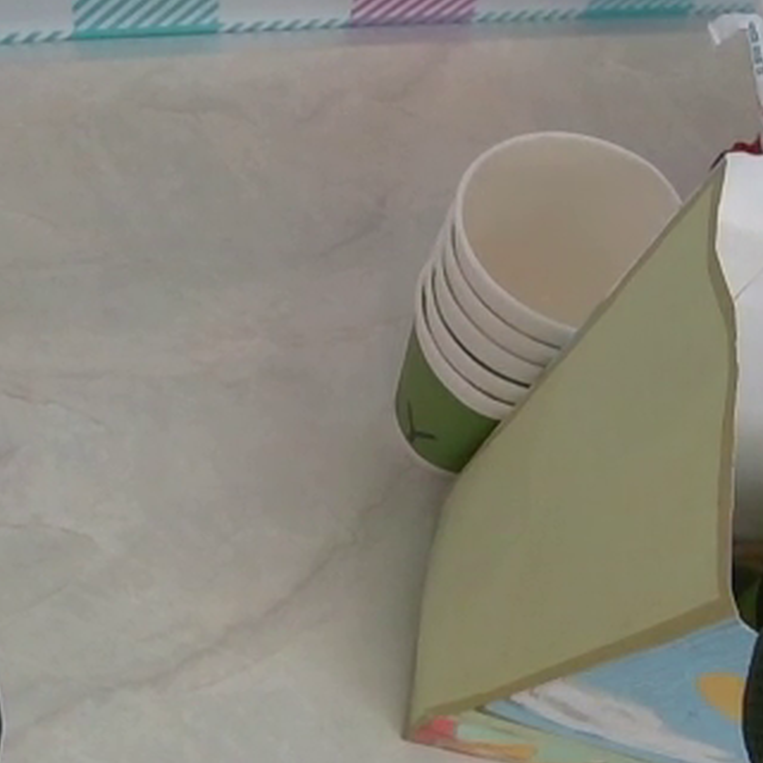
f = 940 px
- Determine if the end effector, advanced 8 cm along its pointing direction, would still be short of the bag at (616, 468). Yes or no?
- Yes
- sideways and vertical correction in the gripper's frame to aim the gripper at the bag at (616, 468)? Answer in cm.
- Right: 6.3 cm, down: 6.3 cm
